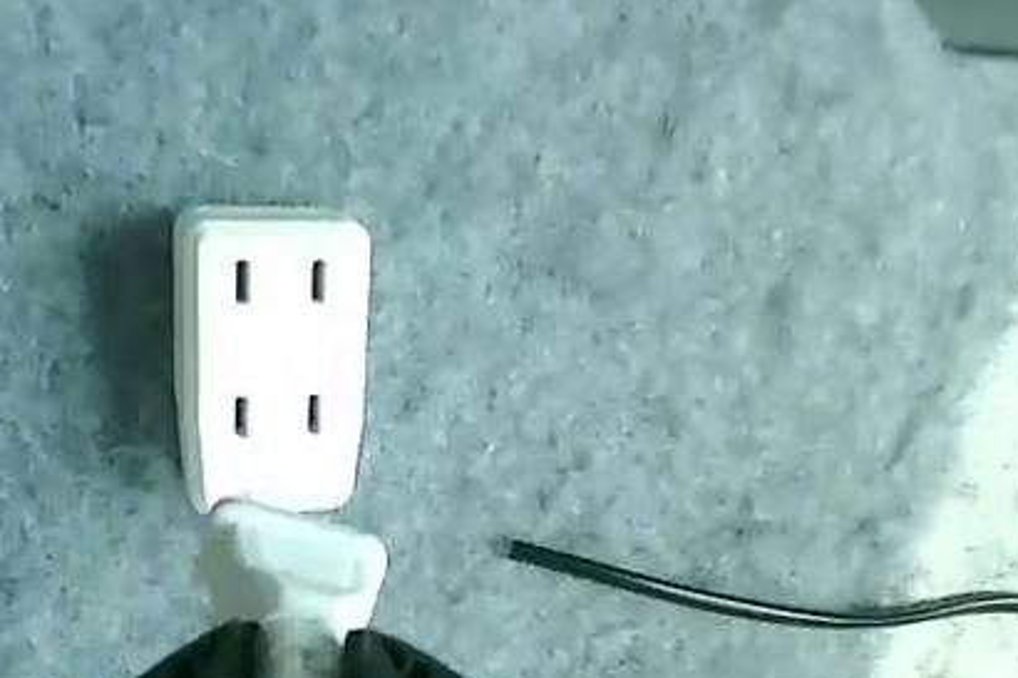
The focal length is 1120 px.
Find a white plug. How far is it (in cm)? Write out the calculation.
Position in the image: (271, 279)
Edges: (177, 358), (366, 358)
Size in pixels = 366 − 177 = 189 px
Real size ≈ 3.0 cm
Depth = focal length × real size / size in pixels = 1120 × 3.0 / 189 = 17.8 cm
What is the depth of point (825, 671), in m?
0.246
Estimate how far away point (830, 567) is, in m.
0.239
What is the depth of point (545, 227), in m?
0.205
